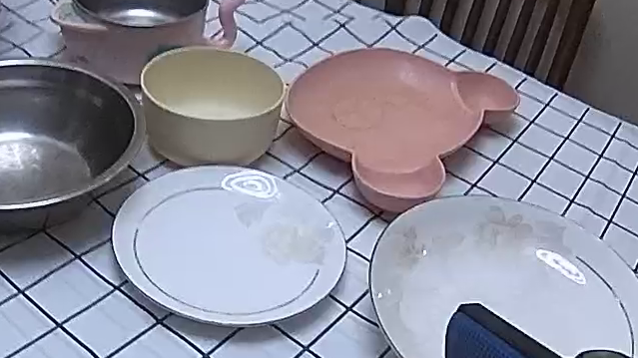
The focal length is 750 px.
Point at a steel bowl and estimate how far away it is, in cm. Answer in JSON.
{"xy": [14, 143], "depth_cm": 57.5}
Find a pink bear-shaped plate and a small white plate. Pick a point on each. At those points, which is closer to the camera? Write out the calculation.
Pink bear-shaped plate: pixel (393, 113), depth ≈ 65.9 cm
Small white plate: pixel (229, 242), depth ≈ 50.2 cm
Compare the depths: 50.2 < 65.9
Answer: small white plate
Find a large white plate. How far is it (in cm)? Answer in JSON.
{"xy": [528, 287], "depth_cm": 47.7}
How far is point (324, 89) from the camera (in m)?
0.66
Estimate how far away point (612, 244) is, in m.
0.53
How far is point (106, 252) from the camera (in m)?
0.49
